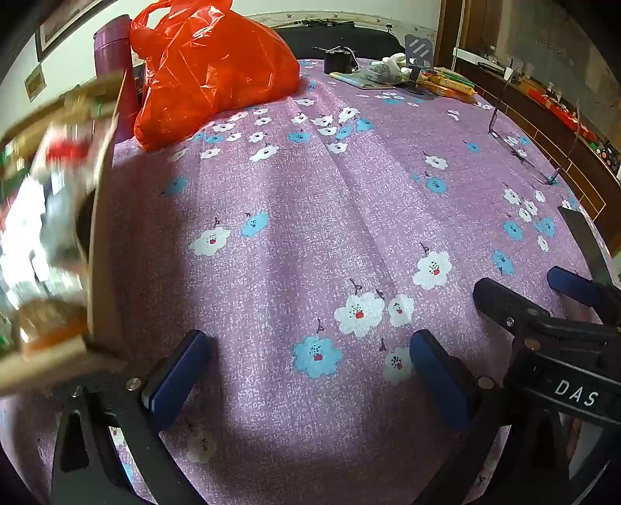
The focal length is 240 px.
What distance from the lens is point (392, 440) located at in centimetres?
8.2

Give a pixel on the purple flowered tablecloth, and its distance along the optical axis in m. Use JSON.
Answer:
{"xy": [311, 218], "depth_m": 0.156}

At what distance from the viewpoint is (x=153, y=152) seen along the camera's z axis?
22.3 cm

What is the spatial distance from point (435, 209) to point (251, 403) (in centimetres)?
17.4

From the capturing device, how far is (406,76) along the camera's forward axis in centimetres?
32.8

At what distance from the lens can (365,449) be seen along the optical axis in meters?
0.081

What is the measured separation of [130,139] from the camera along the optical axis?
0.837 ft

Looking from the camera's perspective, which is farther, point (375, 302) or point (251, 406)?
point (375, 302)

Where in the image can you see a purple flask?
(115, 58)

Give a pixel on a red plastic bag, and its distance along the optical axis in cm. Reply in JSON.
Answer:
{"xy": [210, 74], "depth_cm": 20.2}

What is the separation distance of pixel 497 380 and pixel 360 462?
0.286ft

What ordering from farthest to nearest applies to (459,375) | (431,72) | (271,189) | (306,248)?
(431,72) → (271,189) → (306,248) → (459,375)

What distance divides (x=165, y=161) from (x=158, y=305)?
175 millimetres

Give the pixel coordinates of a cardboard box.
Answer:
[101, 233]

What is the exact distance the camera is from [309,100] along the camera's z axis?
27.1cm

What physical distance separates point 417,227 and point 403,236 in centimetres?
1.5

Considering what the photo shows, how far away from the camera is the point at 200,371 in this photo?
0.315 feet

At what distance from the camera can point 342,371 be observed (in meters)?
0.103

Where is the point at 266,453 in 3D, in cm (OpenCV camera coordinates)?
(-2.0, 8.6, 8.0)

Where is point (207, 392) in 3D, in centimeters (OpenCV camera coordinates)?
(-5.0, 6.4, 9.5)

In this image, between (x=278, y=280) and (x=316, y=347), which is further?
(x=278, y=280)
